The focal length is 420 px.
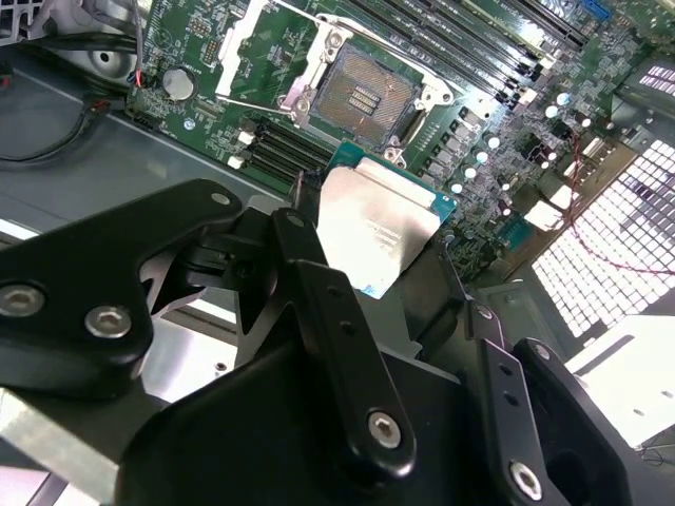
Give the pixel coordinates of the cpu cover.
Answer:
[237,58]

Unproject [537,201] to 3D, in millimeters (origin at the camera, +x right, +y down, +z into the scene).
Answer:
(141, -33, 291)

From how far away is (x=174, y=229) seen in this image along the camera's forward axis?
8.9 cm

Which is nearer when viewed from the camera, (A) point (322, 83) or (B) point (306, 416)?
(B) point (306, 416)

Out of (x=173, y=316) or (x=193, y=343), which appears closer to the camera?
(x=173, y=316)

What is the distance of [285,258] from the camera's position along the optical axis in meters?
0.10

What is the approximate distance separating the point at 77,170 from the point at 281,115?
0.428ft

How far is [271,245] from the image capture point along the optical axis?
10.7 cm

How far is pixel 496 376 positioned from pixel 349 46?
9.11 inches

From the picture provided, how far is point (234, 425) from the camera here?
0.06 meters

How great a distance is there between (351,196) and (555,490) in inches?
3.92

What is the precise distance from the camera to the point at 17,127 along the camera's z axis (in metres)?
0.23

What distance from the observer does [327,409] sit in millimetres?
66

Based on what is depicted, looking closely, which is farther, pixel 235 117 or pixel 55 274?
pixel 235 117

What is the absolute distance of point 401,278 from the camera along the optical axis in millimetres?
164

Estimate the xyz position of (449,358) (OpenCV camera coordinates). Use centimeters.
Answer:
(3.0, 2.9, 11.0)

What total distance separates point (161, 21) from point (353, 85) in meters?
0.13

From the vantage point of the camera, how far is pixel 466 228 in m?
0.34
